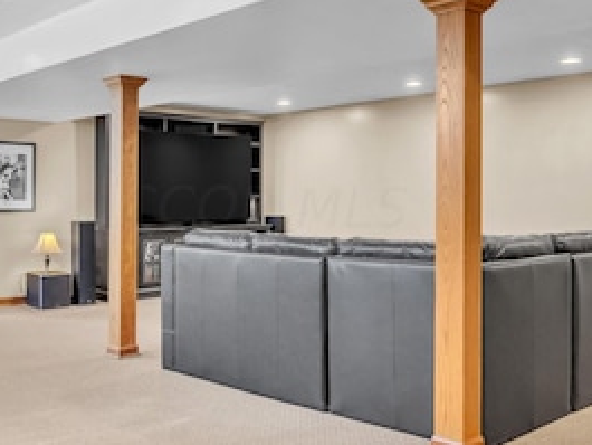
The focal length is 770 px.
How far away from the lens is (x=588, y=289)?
4647mm

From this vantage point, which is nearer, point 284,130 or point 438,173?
point 438,173

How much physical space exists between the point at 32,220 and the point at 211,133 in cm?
269

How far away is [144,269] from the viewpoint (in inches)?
385

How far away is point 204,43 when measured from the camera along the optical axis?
5024mm

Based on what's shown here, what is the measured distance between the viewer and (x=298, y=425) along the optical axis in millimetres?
4272

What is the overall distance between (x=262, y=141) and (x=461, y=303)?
776 centimetres

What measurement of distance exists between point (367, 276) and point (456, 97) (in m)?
1.11

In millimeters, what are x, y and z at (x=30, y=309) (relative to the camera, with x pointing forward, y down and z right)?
(8783, 998, -3062)

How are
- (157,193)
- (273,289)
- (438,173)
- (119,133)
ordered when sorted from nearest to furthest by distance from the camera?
(438,173) → (273,289) → (119,133) → (157,193)

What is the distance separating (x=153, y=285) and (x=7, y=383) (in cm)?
467

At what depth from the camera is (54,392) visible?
495 centimetres

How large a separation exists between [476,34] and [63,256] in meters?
7.02

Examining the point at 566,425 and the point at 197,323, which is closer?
the point at 566,425

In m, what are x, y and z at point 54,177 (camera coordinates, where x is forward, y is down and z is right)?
(9.56, -0.56, -3.03)

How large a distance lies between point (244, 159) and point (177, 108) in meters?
1.36

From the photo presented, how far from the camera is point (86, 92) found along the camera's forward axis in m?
7.12

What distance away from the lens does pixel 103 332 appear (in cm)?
724

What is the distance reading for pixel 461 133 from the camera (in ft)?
12.3

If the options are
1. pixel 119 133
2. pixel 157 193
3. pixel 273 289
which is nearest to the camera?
pixel 273 289

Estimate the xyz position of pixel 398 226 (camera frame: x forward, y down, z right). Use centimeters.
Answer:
(951, 5, 124)

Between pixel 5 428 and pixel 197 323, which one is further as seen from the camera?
pixel 197 323

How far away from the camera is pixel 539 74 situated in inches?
302
